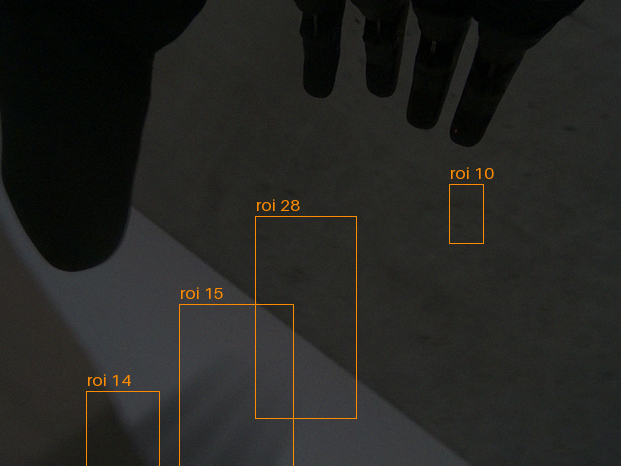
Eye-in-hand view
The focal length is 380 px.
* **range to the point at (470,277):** 52.3 centimetres
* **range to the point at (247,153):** 58.6 centimetres
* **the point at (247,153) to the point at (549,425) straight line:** 56.8 centimetres
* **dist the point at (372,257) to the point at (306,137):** 20.1 centimetres
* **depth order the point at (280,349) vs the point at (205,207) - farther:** the point at (205,207)
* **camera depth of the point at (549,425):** 50.7 centimetres
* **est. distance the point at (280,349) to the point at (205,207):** 25.6 centimetres
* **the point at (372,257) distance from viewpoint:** 55.0 centimetres
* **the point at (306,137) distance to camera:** 56.6 centimetres
